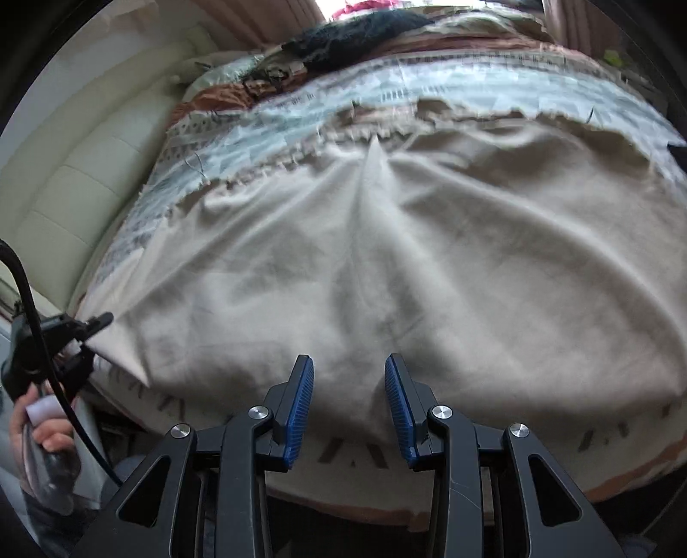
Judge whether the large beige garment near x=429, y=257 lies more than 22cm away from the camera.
No.
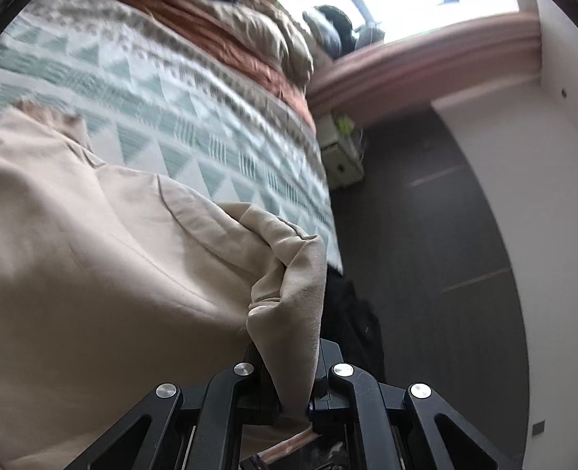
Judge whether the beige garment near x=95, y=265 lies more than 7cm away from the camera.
Yes.
